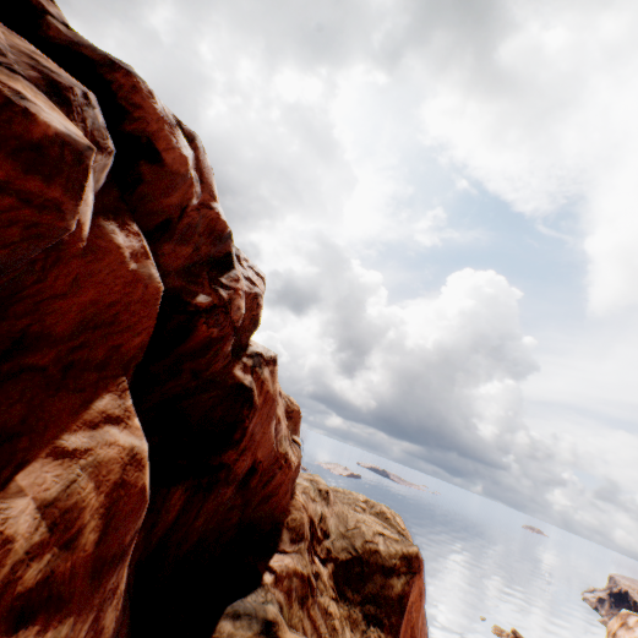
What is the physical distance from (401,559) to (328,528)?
335 cm

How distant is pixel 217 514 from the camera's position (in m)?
12.3

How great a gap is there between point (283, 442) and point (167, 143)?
11945mm

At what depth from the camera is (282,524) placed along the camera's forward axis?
14.9 m

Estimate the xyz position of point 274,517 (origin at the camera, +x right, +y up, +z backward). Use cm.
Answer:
(-155, -722, -1497)

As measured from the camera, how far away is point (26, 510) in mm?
4581

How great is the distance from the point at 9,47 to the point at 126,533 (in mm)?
6277

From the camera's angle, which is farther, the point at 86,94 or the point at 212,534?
the point at 212,534

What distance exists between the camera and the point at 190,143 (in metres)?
8.21

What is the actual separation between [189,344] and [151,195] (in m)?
3.64

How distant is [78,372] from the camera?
614 cm

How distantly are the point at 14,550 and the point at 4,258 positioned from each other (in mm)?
2958

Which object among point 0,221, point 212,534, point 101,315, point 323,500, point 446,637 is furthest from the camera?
point 446,637

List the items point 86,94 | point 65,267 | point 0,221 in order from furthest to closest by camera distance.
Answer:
point 65,267 → point 86,94 → point 0,221

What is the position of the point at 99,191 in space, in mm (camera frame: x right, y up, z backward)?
(-3071, 1818, -5609)

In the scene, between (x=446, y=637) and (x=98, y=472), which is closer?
(x=98, y=472)

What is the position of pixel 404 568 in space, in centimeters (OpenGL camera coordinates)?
(372, -1055, -1715)

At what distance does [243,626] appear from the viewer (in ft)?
32.9

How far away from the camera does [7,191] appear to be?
3234 millimetres

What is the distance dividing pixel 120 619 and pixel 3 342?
16.4 feet

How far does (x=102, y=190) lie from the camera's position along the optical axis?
573 centimetres

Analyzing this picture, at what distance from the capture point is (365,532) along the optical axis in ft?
61.0

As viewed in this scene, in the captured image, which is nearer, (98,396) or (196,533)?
(98,396)
